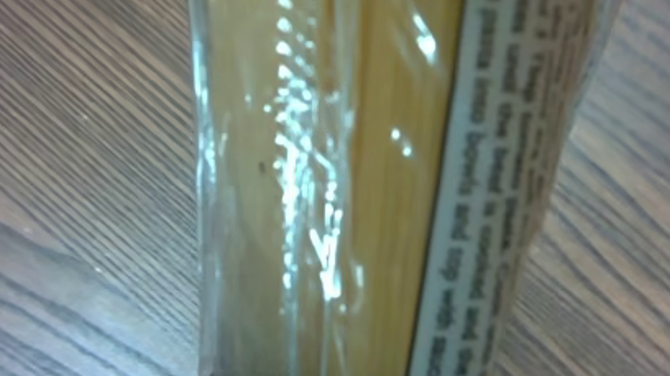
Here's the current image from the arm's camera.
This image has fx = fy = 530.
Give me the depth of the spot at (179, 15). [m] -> about 0.199 meters
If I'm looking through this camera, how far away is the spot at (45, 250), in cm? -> about 21.3 centimeters
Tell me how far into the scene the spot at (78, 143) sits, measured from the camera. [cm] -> about 20.7 centimeters
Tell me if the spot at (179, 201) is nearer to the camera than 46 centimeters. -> yes
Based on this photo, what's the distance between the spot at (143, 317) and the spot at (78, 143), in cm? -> about 7.3 centimeters
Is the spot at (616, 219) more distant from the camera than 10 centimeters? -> yes
